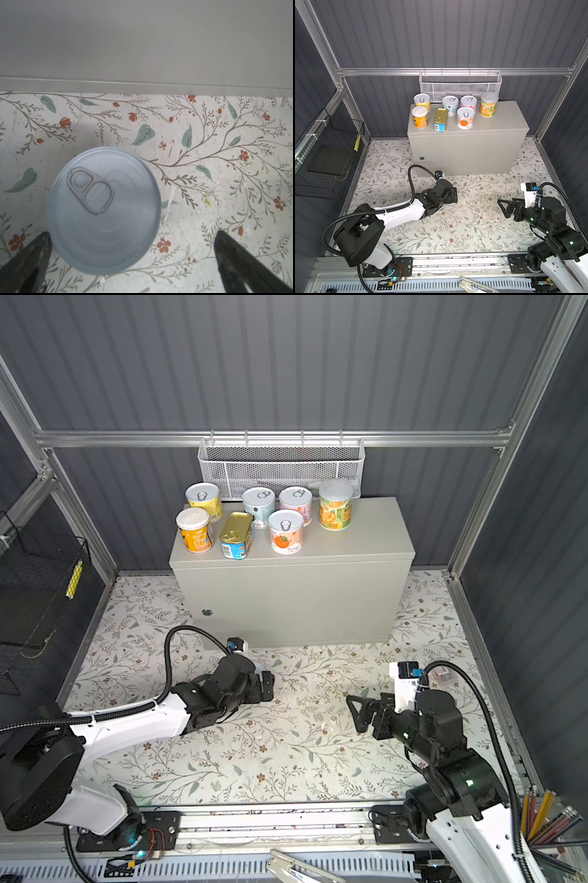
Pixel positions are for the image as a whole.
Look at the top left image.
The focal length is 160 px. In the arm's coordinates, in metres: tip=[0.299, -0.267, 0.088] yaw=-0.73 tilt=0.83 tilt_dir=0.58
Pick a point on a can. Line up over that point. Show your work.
Can: pixel (104, 210)
Going straight down, the gripper lands at: (124, 237)
Error right in the image ≈ -0.014 m
Error up in the image ≈ 0.016 m
Image right, in the arm's axes = (cos(yaw), sin(yaw)) = (cos(-0.73), sin(-0.73)) = (0.745, -0.667)
Image up, in the arm's axes = (-sin(yaw), cos(yaw)) = (0.667, 0.745)
Move = error right * image right + error up * image up = -0.014 * (0.745, -0.667) + 0.016 * (0.667, 0.745) = (0.000, 0.021) m
Goal = tip + move = (0.299, -0.267) + (0.000, 0.021) = (0.299, -0.246) m
Length of the move = sqrt(0.000^2 + 0.021^2) = 0.021 m
Lined up already (within 0.02 m)? 0.021 >= 0.02, so no
